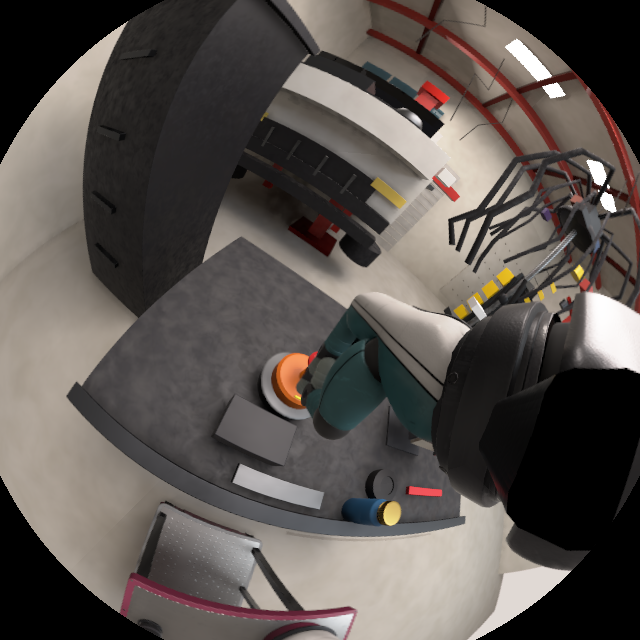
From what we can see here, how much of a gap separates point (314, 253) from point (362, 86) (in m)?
2.085

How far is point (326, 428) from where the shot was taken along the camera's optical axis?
0.100m

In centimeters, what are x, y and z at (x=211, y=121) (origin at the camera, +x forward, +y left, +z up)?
(49.1, 41.5, 76.0)

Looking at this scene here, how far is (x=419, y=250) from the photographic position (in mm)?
4690

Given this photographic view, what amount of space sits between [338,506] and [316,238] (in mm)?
2985

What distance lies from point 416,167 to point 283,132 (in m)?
1.204

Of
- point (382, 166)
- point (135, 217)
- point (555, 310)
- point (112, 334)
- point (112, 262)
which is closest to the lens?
point (135, 217)

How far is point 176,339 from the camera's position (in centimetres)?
40.0

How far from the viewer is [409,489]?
47.0 cm

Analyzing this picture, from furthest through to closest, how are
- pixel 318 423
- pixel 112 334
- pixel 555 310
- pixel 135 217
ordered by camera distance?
1. pixel 555 310
2. pixel 112 334
3. pixel 135 217
4. pixel 318 423

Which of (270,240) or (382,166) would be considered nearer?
(382,166)

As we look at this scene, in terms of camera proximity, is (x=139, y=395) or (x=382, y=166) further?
(x=382, y=166)

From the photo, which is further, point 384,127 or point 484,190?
point 484,190

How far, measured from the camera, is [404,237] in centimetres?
459.5

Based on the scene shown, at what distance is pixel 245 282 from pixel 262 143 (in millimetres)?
1788

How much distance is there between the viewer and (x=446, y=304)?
212.69 inches

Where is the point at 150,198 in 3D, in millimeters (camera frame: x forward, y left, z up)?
(530, 633, 454)

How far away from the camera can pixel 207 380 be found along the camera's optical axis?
39.6 centimetres

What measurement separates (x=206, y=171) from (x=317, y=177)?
3.906 ft

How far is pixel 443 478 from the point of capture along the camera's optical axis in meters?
0.582

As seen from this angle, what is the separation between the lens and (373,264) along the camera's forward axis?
147.89 inches

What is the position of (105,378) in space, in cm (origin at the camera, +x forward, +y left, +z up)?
(25.5, 41.7, -11.4)
